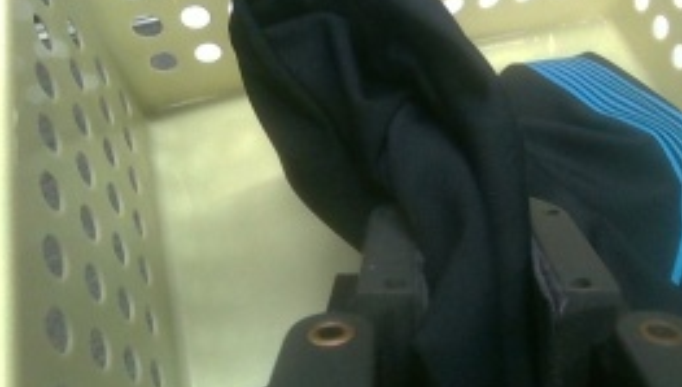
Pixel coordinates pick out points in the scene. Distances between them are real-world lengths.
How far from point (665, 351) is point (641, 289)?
0.08 metres

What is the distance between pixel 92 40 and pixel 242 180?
63 mm

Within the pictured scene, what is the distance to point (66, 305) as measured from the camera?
11.6 cm

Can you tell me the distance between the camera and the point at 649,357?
0.06m

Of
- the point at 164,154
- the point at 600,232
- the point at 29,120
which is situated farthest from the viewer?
the point at 164,154

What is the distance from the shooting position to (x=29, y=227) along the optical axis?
4.35 inches

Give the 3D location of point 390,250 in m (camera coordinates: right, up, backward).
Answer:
(0.008, -0.009, -0.087)

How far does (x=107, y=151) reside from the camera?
167mm

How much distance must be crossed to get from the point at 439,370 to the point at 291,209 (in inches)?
5.20

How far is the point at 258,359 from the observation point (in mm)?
179

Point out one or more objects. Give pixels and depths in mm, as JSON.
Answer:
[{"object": "basket", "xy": [55, 159], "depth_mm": 130}]

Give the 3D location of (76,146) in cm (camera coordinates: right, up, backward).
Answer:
(-6.2, 1.1, -14.3)

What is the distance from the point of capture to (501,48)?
0.22 meters

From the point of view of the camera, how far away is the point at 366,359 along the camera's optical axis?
66 mm

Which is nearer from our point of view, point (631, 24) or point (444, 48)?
point (444, 48)

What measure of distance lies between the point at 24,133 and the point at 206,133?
0.10 meters

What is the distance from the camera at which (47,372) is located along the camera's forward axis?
4.03 inches

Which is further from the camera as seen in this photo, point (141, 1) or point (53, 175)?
point (141, 1)
